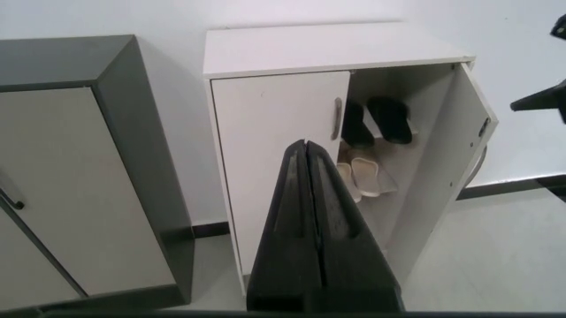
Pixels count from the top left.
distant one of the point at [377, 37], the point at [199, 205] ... the point at [199, 205]
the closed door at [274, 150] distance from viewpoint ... 587 mm
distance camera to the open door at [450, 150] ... 606 mm
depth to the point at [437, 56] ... 533 mm
